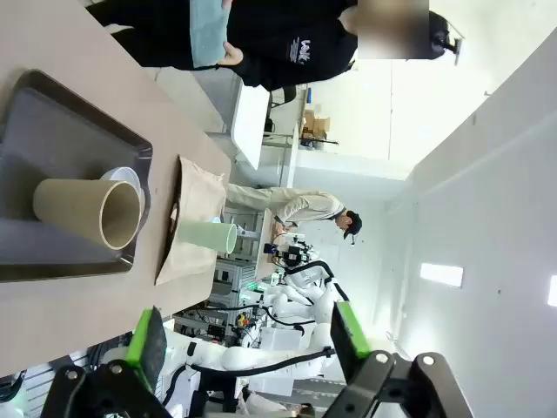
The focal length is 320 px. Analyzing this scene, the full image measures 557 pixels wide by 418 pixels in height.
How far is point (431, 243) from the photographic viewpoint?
10.827 ft

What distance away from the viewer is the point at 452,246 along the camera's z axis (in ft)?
8.875

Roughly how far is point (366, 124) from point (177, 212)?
4365mm

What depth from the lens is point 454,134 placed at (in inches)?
106.89

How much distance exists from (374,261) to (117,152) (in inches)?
199.53

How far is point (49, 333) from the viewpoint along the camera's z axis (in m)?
0.419

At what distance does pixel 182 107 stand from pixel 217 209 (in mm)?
1757

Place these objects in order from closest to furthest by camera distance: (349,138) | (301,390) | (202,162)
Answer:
1. (202,162)
2. (349,138)
3. (301,390)

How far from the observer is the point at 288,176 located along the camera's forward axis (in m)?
4.015

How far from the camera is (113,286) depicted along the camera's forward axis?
615 mm

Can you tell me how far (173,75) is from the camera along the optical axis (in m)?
2.305

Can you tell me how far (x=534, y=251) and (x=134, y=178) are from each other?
2.040 m

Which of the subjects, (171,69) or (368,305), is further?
(368,305)

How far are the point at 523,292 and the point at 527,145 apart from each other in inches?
36.31

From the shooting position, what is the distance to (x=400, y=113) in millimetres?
4512

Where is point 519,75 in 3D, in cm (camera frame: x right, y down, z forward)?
(166.3, -94.4, 150.0)

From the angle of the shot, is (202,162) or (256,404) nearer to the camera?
(202,162)

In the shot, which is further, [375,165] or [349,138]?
[349,138]

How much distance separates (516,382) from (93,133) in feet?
7.569

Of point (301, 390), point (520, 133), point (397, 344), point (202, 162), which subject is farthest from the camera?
point (301, 390)

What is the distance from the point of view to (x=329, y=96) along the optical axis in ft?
15.603

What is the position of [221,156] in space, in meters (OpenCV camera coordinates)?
(-0.196, -0.230, 1.199)

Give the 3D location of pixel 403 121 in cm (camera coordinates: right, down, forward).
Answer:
(204.9, -147.0, 449.9)
